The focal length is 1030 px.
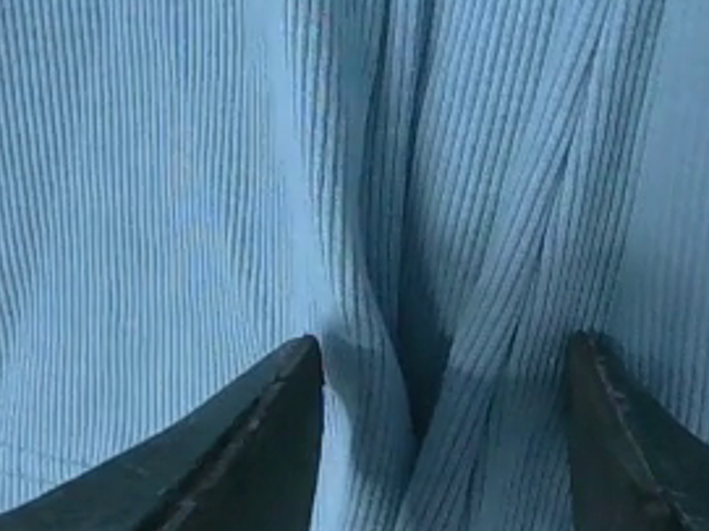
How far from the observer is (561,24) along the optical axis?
0.418ft

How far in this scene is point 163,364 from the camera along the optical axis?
0.182 metres

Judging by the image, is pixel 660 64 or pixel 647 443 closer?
pixel 647 443

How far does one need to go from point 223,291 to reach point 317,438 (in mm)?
33

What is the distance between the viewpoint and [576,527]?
144 mm

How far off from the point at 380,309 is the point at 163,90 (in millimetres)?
50

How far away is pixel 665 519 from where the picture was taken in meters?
0.082

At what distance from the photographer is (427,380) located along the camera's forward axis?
15.3 centimetres

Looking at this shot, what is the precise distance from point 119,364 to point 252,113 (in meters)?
0.056

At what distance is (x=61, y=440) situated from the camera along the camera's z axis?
0.652 feet

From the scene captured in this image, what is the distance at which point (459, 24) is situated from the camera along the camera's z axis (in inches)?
5.26

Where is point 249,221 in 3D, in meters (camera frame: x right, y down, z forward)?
(-0.016, -0.007, 0.163)

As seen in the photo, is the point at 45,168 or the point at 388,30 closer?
the point at 388,30

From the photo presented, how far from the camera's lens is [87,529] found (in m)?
0.086

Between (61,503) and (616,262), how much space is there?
7.7cm

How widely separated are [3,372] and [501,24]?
12.0cm

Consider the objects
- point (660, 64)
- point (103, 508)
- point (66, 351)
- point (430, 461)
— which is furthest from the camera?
point (66, 351)

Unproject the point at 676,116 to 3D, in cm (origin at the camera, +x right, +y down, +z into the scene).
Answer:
(4.0, -1.9, 12.4)

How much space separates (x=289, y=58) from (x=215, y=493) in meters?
0.063

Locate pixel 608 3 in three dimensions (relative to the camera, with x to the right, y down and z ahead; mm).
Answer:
(31, -32, 124)

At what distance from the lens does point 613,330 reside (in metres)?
0.138

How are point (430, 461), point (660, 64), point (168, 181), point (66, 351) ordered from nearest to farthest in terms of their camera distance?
point (660, 64) < point (430, 461) < point (168, 181) < point (66, 351)

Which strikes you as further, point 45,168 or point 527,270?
point 45,168
